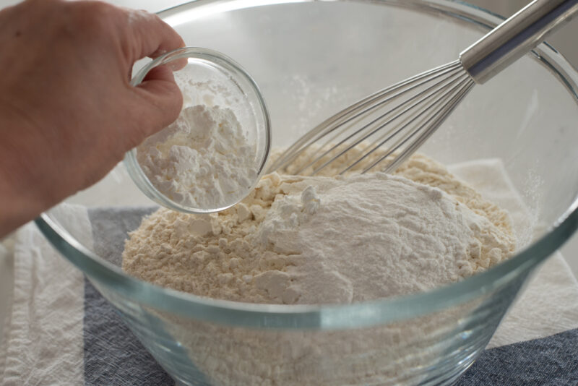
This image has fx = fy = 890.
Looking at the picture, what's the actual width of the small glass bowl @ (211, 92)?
7.3cm
